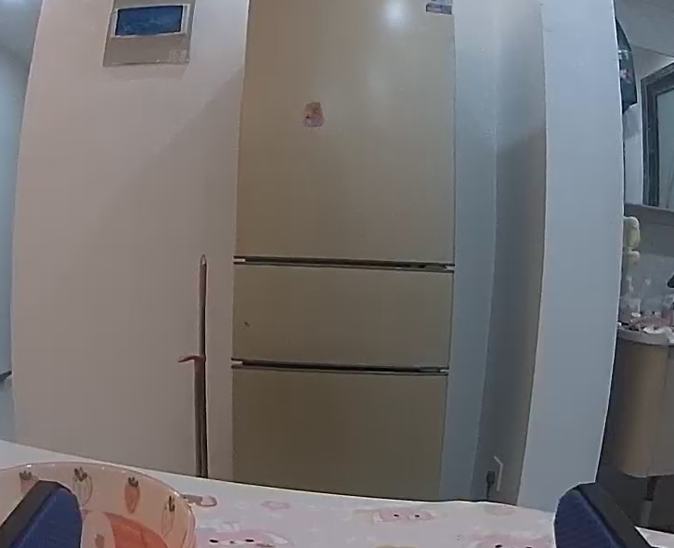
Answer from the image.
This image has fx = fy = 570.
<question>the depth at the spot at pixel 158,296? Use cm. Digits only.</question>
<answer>182</answer>
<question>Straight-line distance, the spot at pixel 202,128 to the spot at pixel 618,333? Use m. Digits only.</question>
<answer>1.45</answer>
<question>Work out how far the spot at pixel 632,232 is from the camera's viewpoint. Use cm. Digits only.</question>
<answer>146</answer>
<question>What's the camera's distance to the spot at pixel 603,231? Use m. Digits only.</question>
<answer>1.42</answer>
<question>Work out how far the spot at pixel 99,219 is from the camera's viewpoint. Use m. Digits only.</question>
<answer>1.83</answer>
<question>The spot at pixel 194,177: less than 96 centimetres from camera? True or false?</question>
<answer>false</answer>
